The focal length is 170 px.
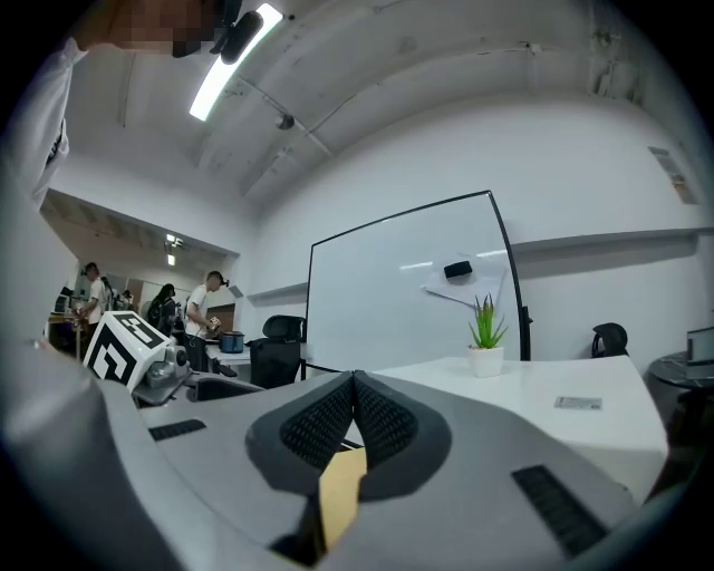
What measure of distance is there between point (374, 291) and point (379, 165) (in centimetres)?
117.3

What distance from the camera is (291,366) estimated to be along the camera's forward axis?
114.1cm

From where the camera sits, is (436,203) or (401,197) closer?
(436,203)

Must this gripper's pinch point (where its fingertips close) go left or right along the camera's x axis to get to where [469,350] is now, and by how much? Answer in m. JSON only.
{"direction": "right", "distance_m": 0.194}

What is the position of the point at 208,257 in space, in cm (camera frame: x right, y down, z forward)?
(-424.7, -91.9, 385.7)

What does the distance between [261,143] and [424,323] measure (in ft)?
9.049

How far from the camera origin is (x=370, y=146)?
1.407m

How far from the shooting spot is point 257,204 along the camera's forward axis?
251.1 centimetres

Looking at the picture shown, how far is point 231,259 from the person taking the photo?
2.598m

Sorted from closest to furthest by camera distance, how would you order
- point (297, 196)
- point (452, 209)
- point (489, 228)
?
point (489, 228) → point (452, 209) → point (297, 196)

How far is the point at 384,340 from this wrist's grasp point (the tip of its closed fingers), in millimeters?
726

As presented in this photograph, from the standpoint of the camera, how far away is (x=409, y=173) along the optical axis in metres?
1.085

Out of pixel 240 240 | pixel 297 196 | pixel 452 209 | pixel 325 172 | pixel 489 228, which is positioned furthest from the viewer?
pixel 240 240

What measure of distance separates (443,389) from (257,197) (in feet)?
10.812

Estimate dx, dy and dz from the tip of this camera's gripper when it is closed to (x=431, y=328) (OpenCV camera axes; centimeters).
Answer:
(32.8, 11.7, 57.5)

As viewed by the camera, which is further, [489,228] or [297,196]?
[297,196]

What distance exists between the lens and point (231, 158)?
1.759 metres

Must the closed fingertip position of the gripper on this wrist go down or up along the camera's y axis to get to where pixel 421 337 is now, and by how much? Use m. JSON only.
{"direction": "down", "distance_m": 0.159}

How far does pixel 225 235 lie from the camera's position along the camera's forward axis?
2075mm

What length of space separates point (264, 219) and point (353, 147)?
67.99 inches

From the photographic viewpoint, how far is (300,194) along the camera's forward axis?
1.914m

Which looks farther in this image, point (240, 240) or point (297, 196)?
point (240, 240)

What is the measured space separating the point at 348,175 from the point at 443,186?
0.962 m

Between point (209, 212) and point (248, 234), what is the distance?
693mm

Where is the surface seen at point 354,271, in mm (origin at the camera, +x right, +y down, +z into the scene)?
(-14, -102, 972)

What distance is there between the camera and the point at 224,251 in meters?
2.147

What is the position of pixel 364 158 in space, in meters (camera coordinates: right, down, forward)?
(0.075, -1.279, 1.411)
